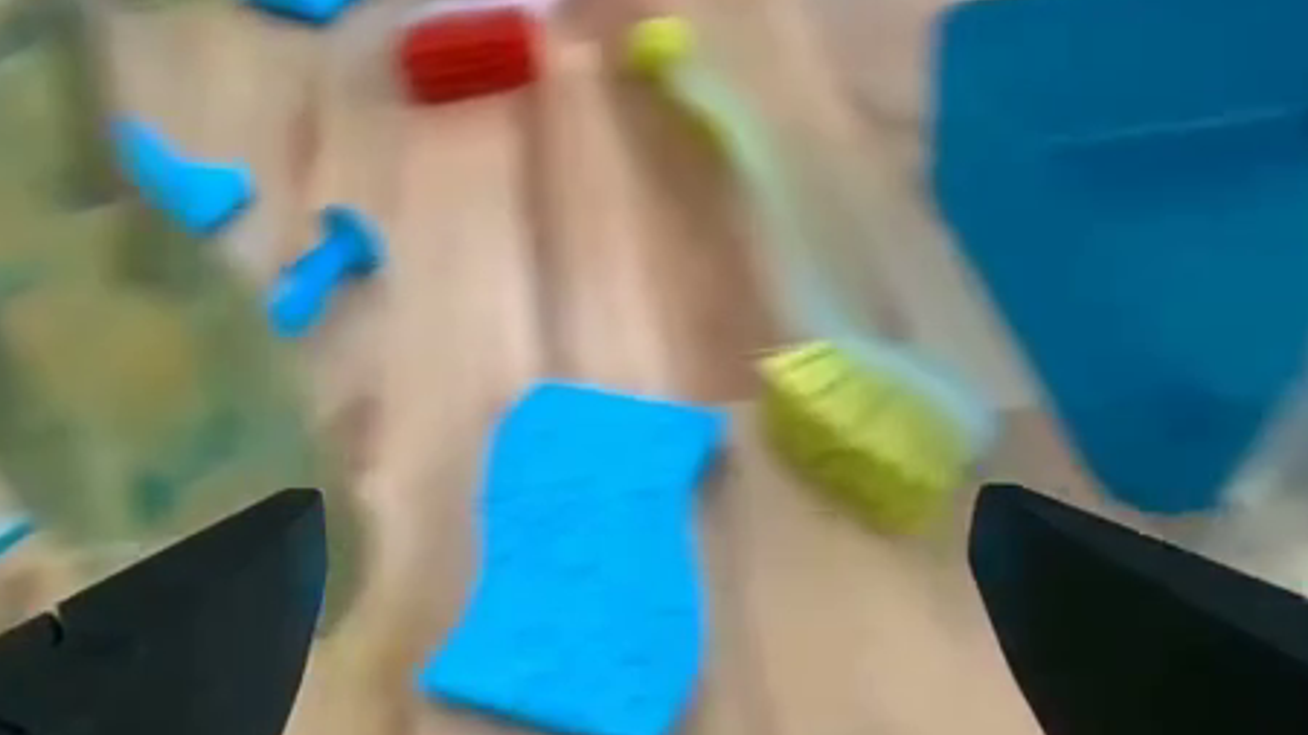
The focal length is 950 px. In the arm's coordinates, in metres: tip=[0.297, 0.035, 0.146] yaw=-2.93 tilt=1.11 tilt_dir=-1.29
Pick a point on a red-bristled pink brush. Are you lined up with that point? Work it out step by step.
Red-bristled pink brush: pixel (472, 36)
Going straight down, the gripper lands: below the picture
Gap right in the picture ≈ -0.076 m
Gap up in the picture ≈ 0.340 m
Picture right, in the arm's axes = (cos(yaw), sin(yaw)) = (cos(-2.93), sin(-2.93)) = (-0.978, -0.210)
Picture up, in the arm's axes = (-sin(yaw), cos(yaw)) = (0.210, -0.978)
Move = gap right × picture right + gap up × picture up = -0.076 × (-0.978, -0.210) + 0.340 × (0.210, -0.978) = (0.146, -0.317) m
Goal = tip + move = (0.297, 0.035) + (0.146, -0.317) = (0.443, -0.282) m
Length of the move = √(0.146² + (-0.317)²) = 0.349 m
Lined up (within 0.02 m)? 0.349 ≥ 0.02, so no
